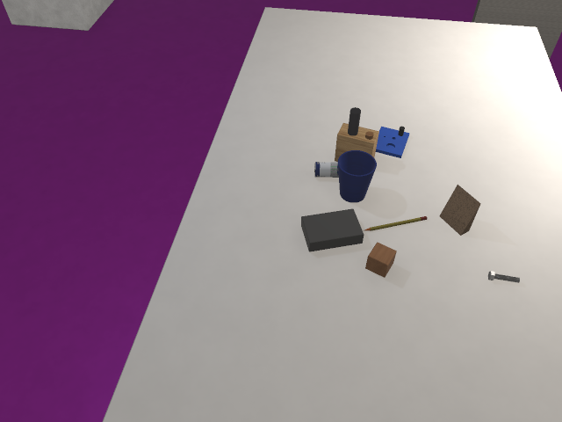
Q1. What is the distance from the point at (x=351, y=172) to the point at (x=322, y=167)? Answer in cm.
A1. 6

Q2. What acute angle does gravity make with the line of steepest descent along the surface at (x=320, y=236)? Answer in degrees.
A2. 89

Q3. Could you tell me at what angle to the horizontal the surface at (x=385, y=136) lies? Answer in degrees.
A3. 0

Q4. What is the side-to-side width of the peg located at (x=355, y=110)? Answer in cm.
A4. 2

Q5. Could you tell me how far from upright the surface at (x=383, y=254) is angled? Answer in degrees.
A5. 90

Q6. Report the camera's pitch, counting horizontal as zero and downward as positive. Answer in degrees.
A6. 48

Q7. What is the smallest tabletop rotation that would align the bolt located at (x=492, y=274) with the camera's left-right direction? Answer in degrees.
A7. 12

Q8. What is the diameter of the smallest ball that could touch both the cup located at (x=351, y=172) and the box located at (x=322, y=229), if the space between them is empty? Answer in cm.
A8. 4

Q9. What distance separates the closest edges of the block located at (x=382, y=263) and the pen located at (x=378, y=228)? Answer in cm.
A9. 6

